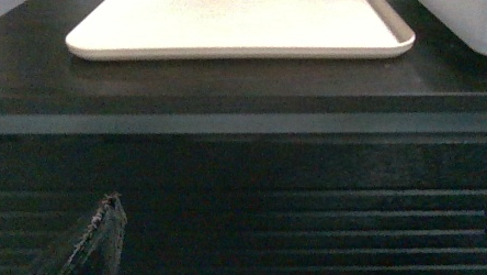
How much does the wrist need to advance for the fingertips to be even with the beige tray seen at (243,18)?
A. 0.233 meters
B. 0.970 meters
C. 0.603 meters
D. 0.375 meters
D. 0.375 meters

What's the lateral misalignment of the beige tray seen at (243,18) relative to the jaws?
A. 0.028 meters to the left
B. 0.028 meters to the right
A. 0.028 meters to the left

